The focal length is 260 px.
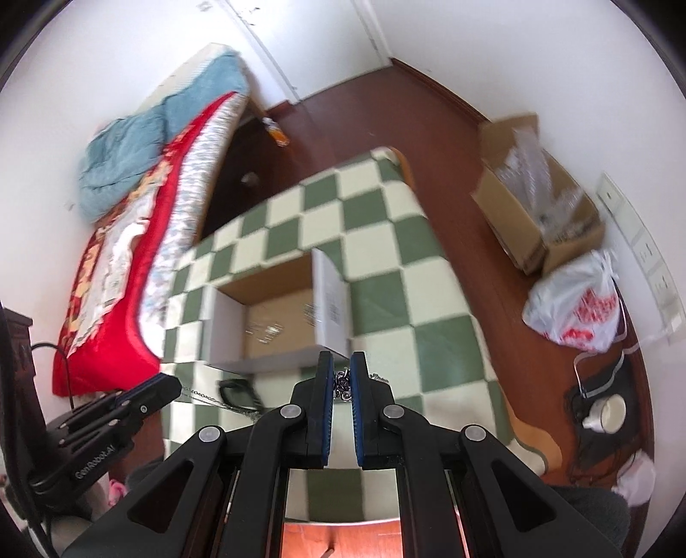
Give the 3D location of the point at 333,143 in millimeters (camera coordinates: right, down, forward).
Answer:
(-41, -827, 1318)

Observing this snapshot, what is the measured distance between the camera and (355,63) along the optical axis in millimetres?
1600

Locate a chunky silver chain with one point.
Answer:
(342, 386)

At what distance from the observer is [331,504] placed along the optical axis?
244mm

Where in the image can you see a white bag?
(579, 301)

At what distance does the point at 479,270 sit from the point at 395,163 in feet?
1.474

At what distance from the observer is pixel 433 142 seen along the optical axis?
1.036m

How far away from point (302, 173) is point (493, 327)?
45.51 inches

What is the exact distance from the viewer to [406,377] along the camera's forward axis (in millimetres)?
282

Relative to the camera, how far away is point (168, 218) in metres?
0.715

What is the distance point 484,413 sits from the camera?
0.754 feet

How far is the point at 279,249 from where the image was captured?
447mm

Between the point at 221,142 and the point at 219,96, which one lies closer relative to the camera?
the point at 221,142

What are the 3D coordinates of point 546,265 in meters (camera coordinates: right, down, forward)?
(0.521, -0.066, 0.518)

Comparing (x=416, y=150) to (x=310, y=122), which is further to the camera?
(x=310, y=122)

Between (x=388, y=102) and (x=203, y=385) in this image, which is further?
(x=388, y=102)

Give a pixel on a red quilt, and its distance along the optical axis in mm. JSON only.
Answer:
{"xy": [146, 268], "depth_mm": 597}

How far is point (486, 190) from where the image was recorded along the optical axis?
2.170 ft

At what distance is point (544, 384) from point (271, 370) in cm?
68.1

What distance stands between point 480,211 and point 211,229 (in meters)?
1.424
